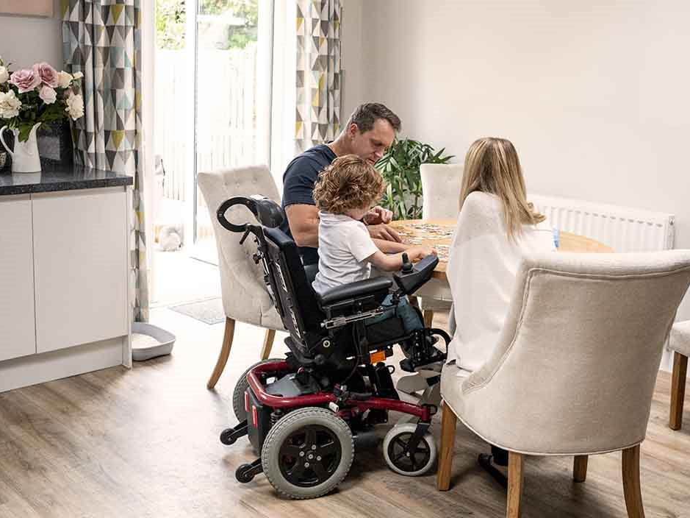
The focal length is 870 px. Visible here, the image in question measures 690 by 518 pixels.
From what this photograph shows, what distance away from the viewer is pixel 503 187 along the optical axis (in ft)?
8.49

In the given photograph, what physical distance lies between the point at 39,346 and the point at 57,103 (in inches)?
42.5

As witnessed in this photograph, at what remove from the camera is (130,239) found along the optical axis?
408 cm

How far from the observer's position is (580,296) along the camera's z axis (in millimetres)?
2128

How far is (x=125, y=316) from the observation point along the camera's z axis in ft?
13.0

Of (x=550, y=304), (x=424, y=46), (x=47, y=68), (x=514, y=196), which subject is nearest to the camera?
(x=550, y=304)

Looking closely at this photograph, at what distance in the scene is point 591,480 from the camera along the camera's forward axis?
9.88ft

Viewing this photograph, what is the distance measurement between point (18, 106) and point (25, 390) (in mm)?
1216

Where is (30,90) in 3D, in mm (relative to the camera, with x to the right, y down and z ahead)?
(-1361, -727, 3785)

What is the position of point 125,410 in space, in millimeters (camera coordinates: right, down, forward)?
(-888, 611, 3526)

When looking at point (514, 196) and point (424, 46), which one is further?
point (424, 46)

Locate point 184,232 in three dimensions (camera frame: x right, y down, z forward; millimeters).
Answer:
(-1149, -192, 6243)

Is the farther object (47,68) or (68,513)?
(47,68)

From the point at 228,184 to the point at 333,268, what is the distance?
94 centimetres

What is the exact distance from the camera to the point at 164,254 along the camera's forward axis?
6.16 m

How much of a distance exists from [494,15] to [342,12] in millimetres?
1096

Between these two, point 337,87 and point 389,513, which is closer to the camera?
point 389,513

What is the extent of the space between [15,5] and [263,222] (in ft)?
6.26

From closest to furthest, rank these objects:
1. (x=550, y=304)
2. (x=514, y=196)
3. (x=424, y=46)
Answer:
1. (x=550, y=304)
2. (x=514, y=196)
3. (x=424, y=46)

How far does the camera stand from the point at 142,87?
4737 millimetres

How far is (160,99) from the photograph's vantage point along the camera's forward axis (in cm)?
586

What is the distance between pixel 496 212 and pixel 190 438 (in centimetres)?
150

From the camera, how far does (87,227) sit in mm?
3759
